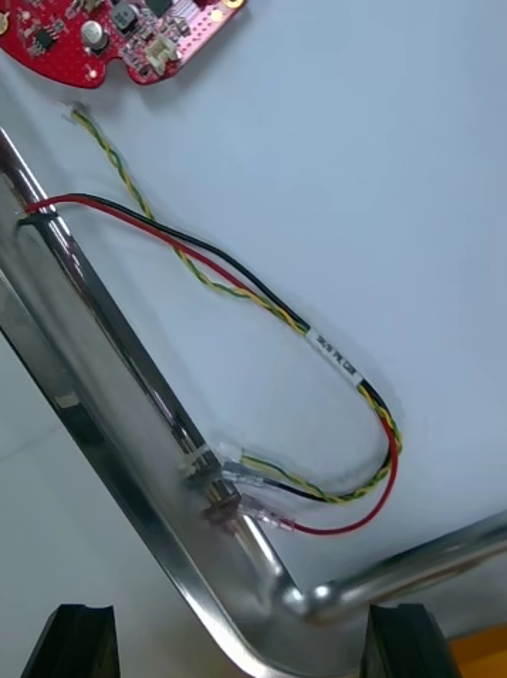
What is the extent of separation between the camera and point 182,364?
0.198 m

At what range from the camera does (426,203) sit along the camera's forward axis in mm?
173

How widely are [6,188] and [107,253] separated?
3.8 centimetres

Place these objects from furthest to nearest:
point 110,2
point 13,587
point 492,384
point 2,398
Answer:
point 13,587
point 2,398
point 492,384
point 110,2

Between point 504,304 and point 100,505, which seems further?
point 100,505

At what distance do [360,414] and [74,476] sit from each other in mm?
114

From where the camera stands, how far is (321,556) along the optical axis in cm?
21.0

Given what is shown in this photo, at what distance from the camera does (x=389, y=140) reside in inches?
6.66

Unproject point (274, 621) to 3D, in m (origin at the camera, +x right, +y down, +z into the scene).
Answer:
(0.008, 0.102, 0.200)

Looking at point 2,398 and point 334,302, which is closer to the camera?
point 334,302

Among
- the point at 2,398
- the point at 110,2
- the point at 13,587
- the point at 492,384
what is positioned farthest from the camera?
the point at 13,587

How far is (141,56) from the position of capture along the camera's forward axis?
6.35 inches

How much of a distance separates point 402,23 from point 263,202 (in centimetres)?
6.4

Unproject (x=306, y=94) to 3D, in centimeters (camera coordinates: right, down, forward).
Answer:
(1.6, -7.3, 16.9)

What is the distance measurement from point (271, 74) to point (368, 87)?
29 mm

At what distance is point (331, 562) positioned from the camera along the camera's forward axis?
0.690 ft

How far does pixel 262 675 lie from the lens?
0.193m

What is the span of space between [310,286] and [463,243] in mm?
49

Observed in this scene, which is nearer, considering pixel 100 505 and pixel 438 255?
pixel 438 255

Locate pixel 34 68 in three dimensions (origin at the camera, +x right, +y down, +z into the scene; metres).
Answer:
(-0.064, -0.079, 0.163)

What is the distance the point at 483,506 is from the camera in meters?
0.196

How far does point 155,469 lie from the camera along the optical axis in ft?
0.622

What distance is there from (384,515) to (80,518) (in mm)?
120
